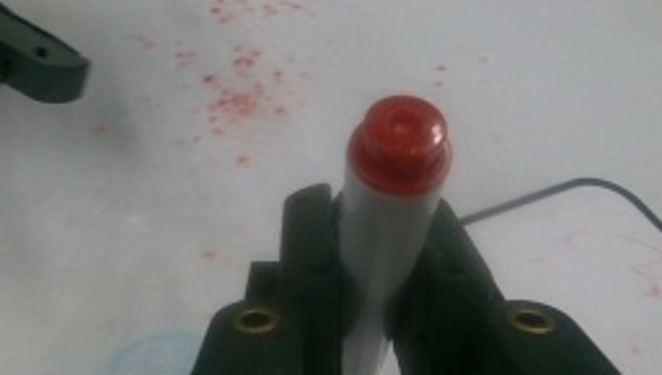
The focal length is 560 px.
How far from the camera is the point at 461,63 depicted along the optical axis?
0.275 m

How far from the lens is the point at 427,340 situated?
0.080m

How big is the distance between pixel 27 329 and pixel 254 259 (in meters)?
0.072

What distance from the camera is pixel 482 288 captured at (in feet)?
0.261

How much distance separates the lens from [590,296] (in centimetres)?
18.9

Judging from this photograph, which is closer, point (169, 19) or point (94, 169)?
point (94, 169)

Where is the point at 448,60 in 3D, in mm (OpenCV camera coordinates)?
(56, -60, 275)

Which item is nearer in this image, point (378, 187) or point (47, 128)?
point (378, 187)

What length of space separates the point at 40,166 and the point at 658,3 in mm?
339

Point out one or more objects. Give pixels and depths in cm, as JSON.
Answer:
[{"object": "marker", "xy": [396, 166], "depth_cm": 6.9}]

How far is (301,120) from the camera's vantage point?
0.236 m

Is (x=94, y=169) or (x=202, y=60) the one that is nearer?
(x=94, y=169)

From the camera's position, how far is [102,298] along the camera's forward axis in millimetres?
173

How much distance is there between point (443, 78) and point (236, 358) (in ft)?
0.725

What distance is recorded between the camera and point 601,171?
0.773 ft

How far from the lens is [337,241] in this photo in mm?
89

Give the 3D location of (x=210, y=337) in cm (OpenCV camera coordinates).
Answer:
(-1.5, 1.9, 7.0)
